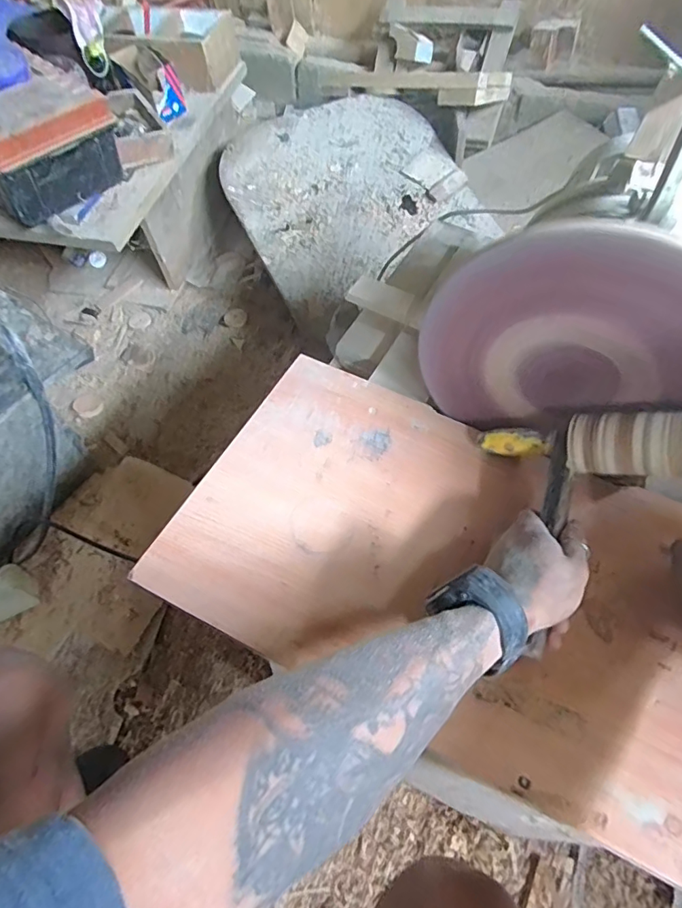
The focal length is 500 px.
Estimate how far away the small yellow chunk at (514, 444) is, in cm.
46.7
